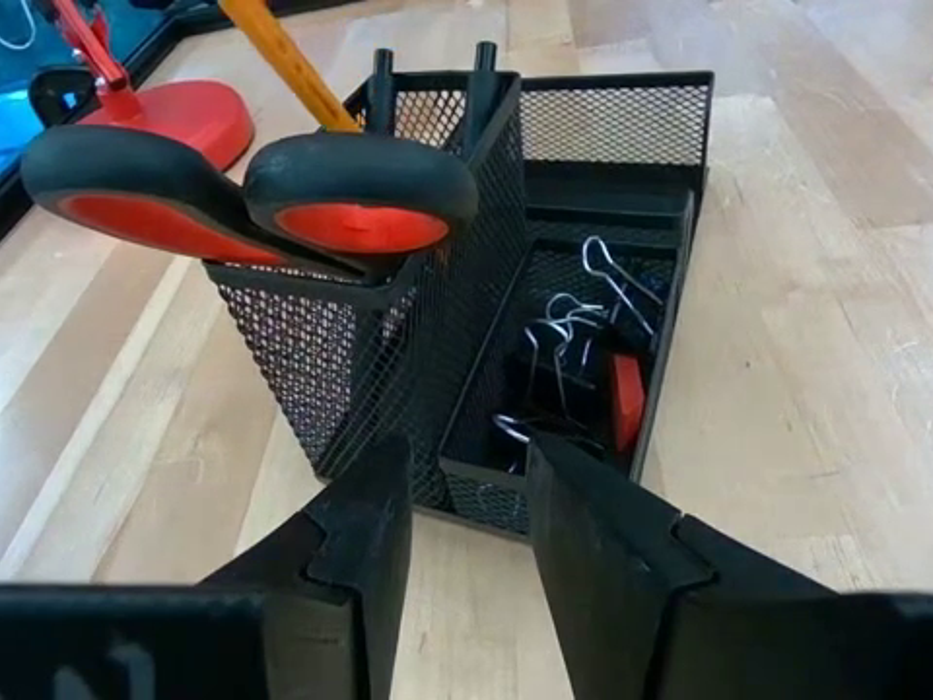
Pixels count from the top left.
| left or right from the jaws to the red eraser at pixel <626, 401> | right |
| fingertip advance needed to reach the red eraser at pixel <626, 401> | 0.083 m |
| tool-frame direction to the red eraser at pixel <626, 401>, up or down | down |
